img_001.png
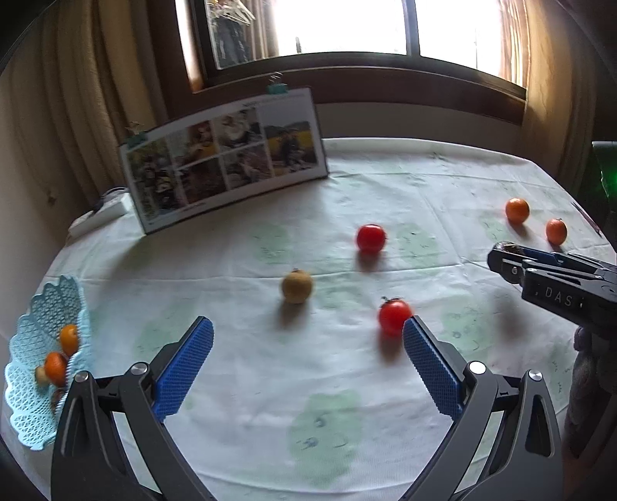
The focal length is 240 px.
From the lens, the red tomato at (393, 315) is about 151 millimetres away.
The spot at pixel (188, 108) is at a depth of 592 millimetres.
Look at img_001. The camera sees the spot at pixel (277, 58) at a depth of 574 millimetres.
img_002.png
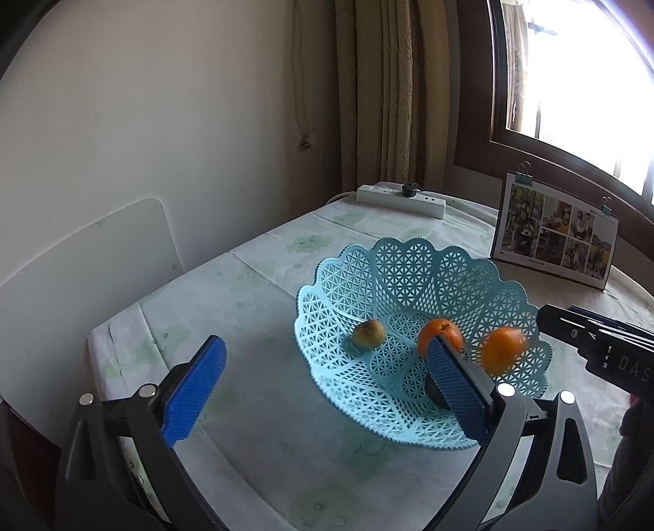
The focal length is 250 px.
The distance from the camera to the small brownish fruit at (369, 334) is 201 millimetres.
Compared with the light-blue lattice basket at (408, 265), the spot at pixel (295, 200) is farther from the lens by 535 millimetres.
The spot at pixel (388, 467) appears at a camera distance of 126 millimetres.
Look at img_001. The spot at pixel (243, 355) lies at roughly 161 millimetres from the camera.
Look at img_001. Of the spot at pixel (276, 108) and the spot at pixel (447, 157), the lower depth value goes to the spot at pixel (276, 108).
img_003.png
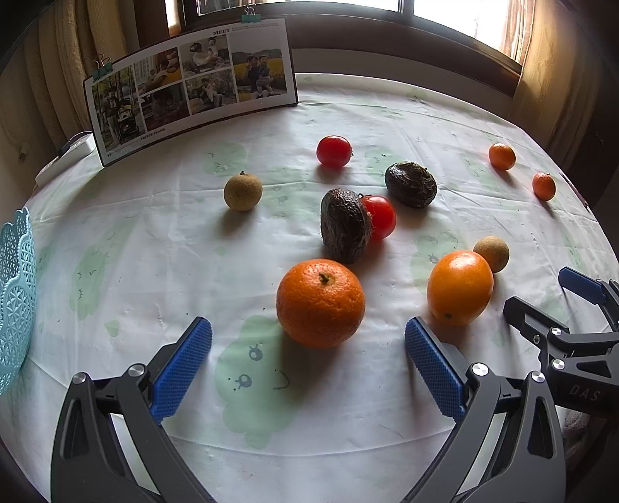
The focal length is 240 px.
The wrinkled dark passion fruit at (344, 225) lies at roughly 114 millimetres from the camera.
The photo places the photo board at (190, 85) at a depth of 220 millimetres.
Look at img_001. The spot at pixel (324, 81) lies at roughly 546 millimetres from the camera.
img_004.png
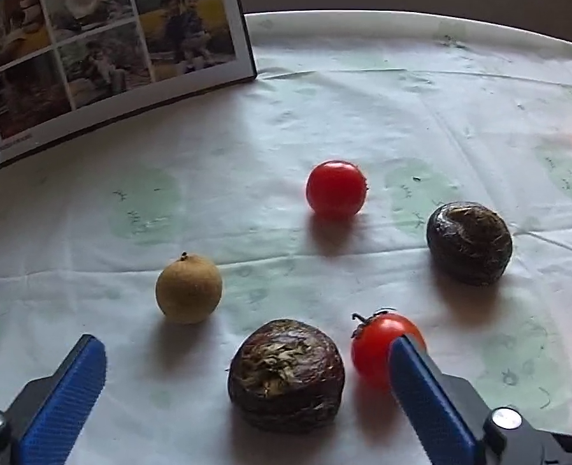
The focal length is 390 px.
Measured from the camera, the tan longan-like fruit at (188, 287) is 143 millimetres away.
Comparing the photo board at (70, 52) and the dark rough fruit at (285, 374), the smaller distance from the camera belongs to the dark rough fruit.
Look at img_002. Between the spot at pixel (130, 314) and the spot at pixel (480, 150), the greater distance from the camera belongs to the spot at pixel (480, 150).
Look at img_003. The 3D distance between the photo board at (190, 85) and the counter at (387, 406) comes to 366 millimetres.
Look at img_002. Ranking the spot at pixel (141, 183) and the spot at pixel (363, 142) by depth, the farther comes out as the spot at pixel (363, 142).
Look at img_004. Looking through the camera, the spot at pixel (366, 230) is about 187 millimetres away.
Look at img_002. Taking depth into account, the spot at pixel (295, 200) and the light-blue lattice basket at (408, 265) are 607 millimetres apart.
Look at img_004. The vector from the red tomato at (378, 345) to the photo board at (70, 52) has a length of 275 millimetres.
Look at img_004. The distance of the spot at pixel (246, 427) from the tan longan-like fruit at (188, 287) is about 56 millimetres.
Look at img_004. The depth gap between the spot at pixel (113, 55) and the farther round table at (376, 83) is 41 millimetres.
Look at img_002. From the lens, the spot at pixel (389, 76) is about 570 millimetres away.
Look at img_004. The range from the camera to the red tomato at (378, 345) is 125 millimetres.
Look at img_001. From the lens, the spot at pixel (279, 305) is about 191 millimetres away.
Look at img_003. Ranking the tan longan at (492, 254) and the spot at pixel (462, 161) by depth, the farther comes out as the spot at pixel (462, 161).
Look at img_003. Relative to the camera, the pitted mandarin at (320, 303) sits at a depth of 89 millimetres.
